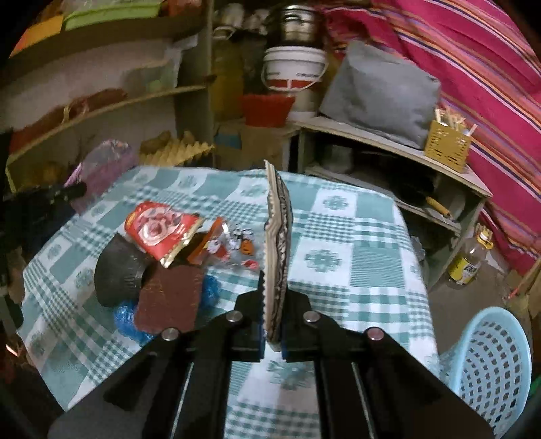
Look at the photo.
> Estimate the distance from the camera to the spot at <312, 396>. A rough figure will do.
The camera is separated from the spot at <312, 396> by 14 centimetres.
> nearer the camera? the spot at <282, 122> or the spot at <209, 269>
The nearer to the camera, of the spot at <282, 122> and the spot at <209, 269>, is the spot at <209, 269>.
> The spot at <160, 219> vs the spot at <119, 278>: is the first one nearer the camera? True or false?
false
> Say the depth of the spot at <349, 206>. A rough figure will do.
The camera sees the spot at <349, 206> at a depth of 38 centimetres.
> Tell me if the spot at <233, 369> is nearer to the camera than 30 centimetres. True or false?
true
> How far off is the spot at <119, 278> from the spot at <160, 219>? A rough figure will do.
In the real scene, the spot at <160, 219> and the spot at <119, 278> are separated by 10 centimetres, point to point.
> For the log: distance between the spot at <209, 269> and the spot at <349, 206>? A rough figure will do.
The 3D distance between the spot at <209, 269> and the spot at <349, 206> comes to 27 centimetres.
